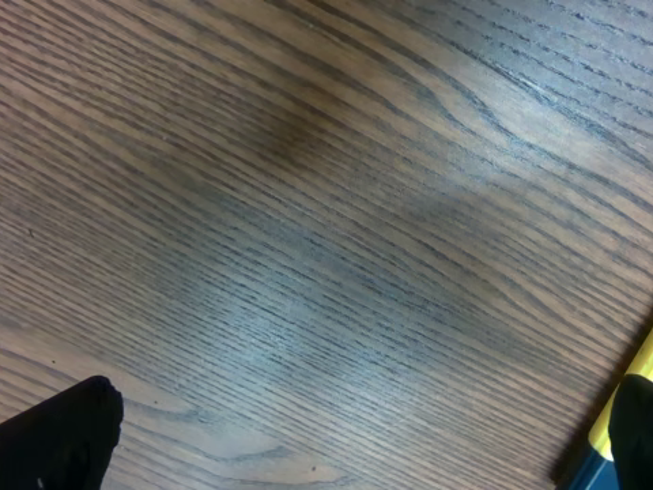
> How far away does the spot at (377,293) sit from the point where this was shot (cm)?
15.5
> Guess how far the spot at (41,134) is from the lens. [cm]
15.4
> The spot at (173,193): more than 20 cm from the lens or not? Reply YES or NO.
NO
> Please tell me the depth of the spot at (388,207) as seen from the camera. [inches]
5.6
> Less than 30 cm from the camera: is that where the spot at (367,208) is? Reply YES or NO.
YES
